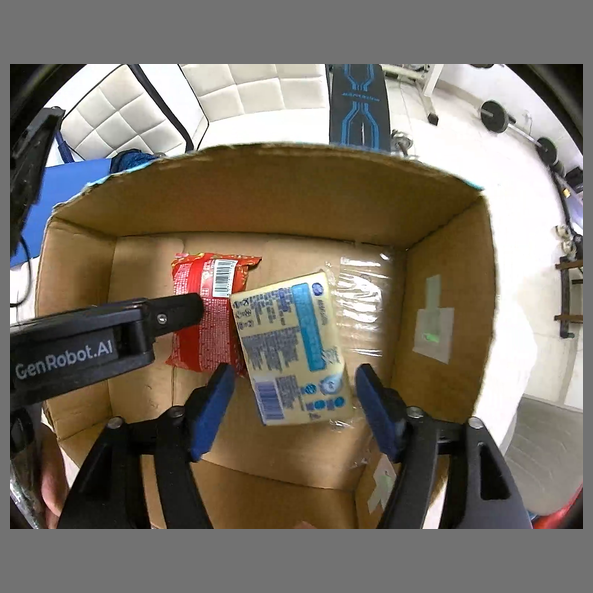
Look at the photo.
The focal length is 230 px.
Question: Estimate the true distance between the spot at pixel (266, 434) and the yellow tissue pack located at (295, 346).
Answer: 0.103 meters

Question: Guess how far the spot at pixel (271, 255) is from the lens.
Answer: 0.176 meters

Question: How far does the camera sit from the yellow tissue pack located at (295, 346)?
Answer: 0.135 meters

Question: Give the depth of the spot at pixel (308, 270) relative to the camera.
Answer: 0.173 meters

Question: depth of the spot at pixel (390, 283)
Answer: 0.171 meters

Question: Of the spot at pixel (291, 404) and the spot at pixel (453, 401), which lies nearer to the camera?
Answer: the spot at pixel (453, 401)

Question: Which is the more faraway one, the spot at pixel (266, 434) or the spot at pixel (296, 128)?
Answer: the spot at pixel (296, 128)

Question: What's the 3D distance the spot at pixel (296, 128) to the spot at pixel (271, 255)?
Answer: 0.500 meters

